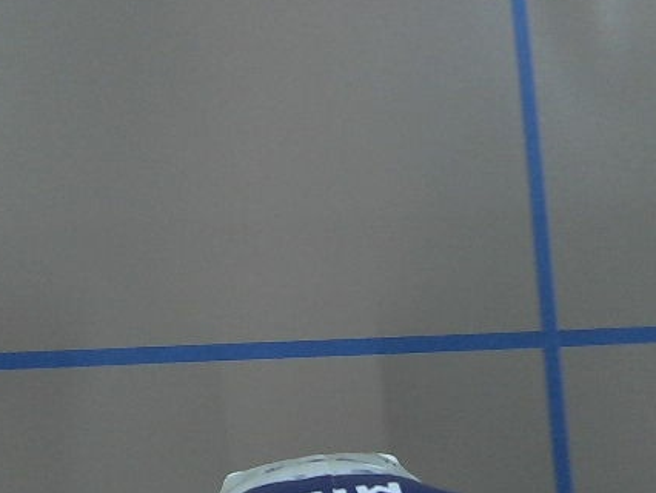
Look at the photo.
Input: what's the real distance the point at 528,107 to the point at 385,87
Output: Estimated: 9.4 centimeters.
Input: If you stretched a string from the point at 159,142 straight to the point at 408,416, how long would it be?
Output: Around 22.7 centimeters.
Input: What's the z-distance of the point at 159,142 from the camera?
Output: Roughly 44.8 centimeters.
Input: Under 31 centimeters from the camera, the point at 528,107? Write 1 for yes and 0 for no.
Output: 0
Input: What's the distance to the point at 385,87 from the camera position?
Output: Roughly 47.0 centimeters from the viewpoint.
